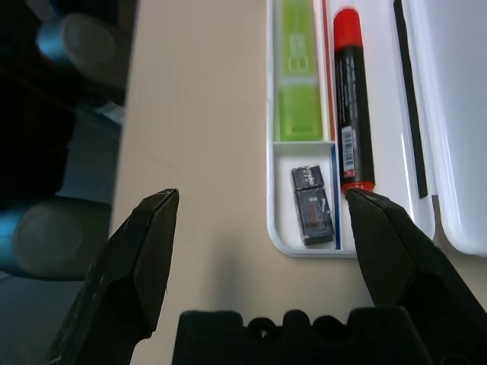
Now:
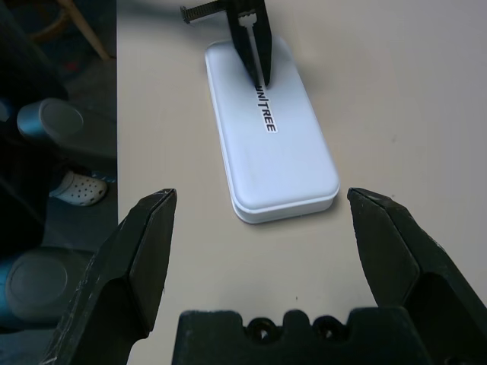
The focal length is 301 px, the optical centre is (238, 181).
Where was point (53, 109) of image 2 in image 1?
[78, 28]
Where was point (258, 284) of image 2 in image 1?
hidden
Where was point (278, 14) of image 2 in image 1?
out of view
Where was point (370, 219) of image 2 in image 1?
on the gripper
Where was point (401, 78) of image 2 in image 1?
out of view
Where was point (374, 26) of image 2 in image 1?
out of view
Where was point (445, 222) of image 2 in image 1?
out of view
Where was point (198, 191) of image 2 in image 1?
[225, 194]
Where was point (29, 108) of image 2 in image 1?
[51, 24]
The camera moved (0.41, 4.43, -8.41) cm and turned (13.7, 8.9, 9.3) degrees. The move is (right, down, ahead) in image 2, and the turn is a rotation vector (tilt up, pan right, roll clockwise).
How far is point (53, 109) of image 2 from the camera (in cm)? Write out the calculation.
Same point in image 1: (78, 28)
Lens distortion: small
With the camera's turn undone = (78, 28) rotated by (-13.7, -8.9, -9.3) degrees = (10, 130)
Parallax in x = 10 - 53 = -43 px
Pixels from centre = 10 - 238 = -228 px
Depth = (focal length × move right - pixels from centre × move ahead) / parallax = (301 × 0.41 - (-228) × (-8.41)) / (-43) = (123.41 - 1917.48) / (-43) = -1794.07 / (-43) = 41.7 cm
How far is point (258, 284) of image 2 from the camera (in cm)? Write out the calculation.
Same point in image 1: hidden, so can't triangulate
Estimated depth ≈ 21.5 cm
